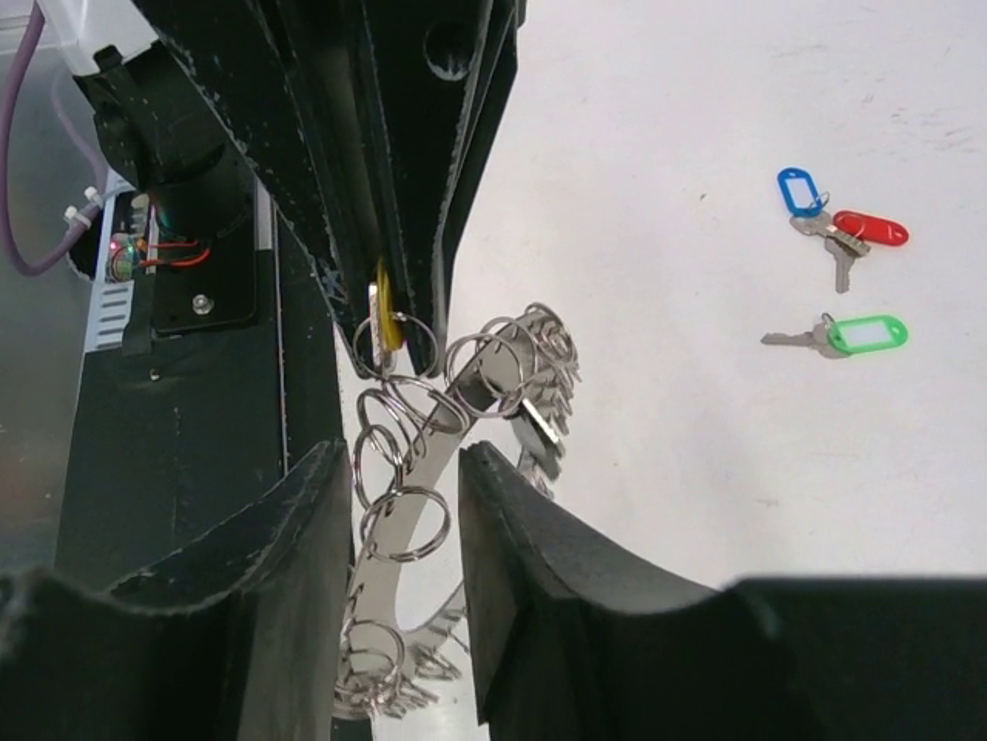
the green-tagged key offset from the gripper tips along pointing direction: 19.9 cm
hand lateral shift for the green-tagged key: Right 28.8 cm
